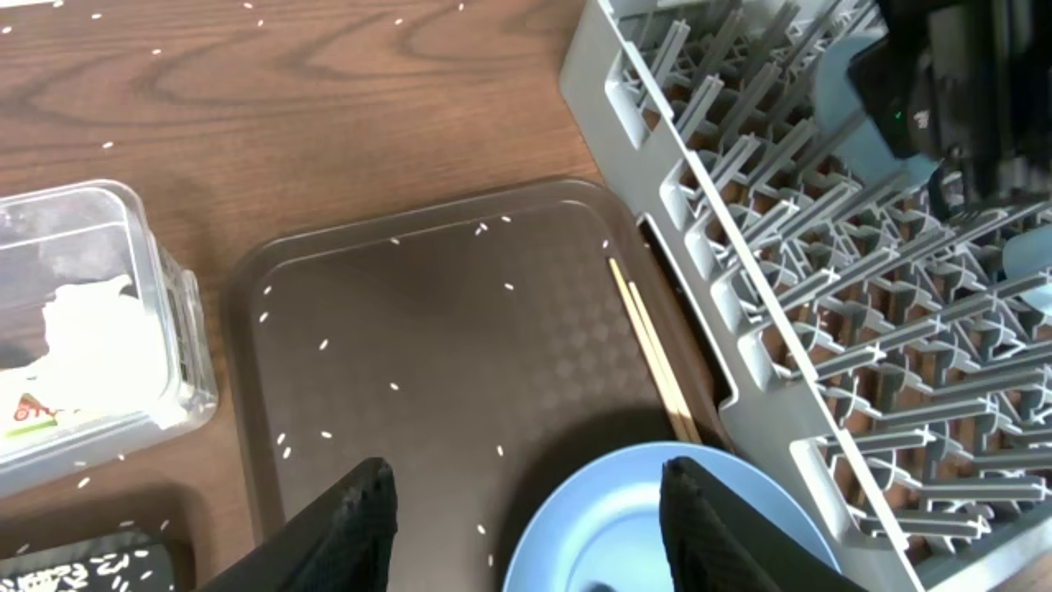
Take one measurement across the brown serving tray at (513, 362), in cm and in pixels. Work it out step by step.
True span ≈ 31.2 cm
Edges: (241, 445), (694, 346)
Apparent span = √((694 − 241)² + (445 − 346)²) = 464 px
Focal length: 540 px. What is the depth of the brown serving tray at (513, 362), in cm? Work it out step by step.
Distance from the camera = focal length × true span ÷ apparent span = 540 × 31.2 ÷ 464 = 36.3 cm
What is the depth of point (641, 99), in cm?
38.2
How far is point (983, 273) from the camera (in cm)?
44.7
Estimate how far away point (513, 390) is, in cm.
36.9
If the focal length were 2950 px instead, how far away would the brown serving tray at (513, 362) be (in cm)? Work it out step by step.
Distance from the camera = focal length × true span ÷ apparent span = 2950 × 31.2 ÷ 464 = 198.4 cm
